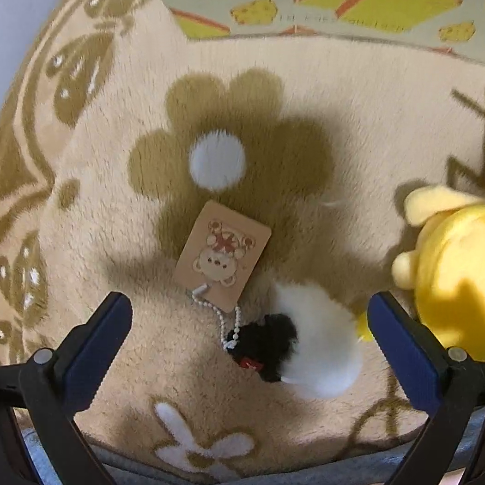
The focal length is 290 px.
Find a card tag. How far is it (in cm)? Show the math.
Pixel: (225, 245)
Endpoints: (187, 240), (251, 272)
Size in pixels = √((251 − 187)² + (272 − 240)²) = 72 px
Physical size ≈ 4.0 cm
Depth = focal length × physical size ÷ size in pixels = 290 × 4.0 ÷ 72 = 16.1 cm
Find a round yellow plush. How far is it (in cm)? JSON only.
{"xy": [476, 274], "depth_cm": 9.6}
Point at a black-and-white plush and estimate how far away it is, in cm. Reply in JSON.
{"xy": [304, 345], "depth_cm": 11.1}
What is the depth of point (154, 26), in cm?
17.3
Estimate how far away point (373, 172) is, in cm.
14.7
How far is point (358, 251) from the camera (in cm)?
14.5
